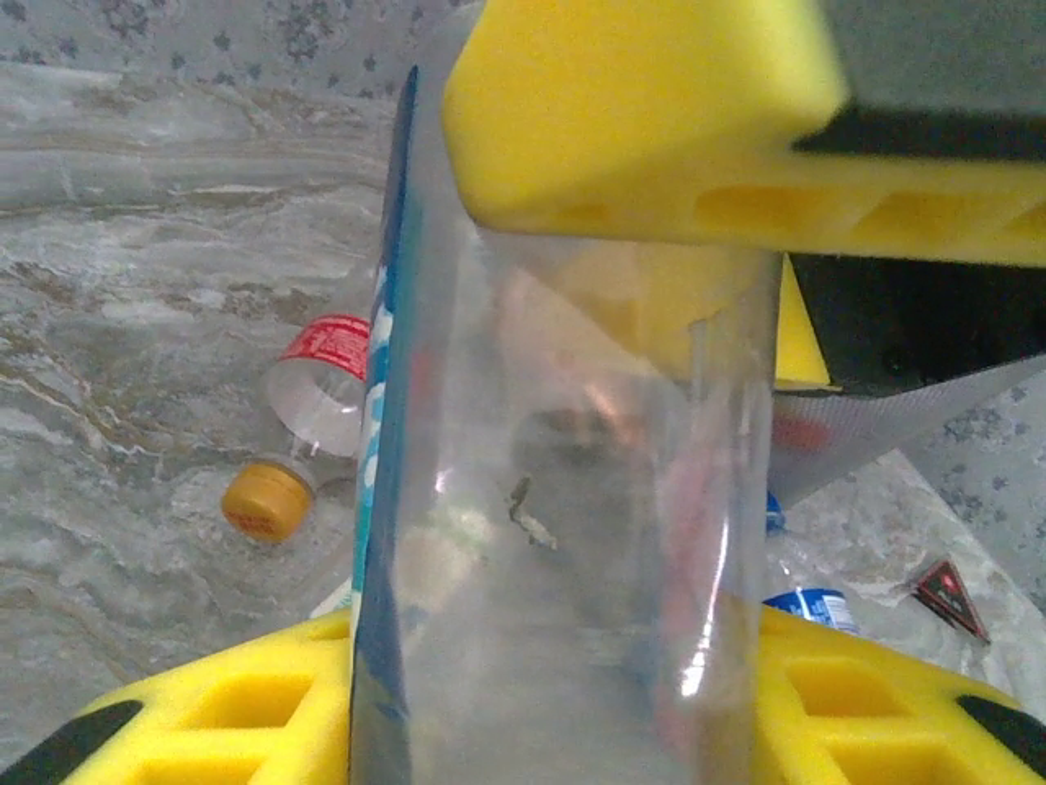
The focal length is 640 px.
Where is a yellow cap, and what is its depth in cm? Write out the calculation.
Position in the image: (267, 502)
Endpoints: (232, 481), (301, 522)
Span in pixels = sqrt((301 - 232)**2 + (522 - 481)**2) = 80 px
Real span ~ 3.0 cm
Distance from the camera = focal length * real span / span in pixels = 640 * 3.0 / 80 = 24.0 cm
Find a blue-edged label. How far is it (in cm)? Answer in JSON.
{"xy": [822, 605], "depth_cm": 32.0}
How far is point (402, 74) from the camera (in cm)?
54.8
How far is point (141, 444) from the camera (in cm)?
27.1
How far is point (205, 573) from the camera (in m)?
0.253
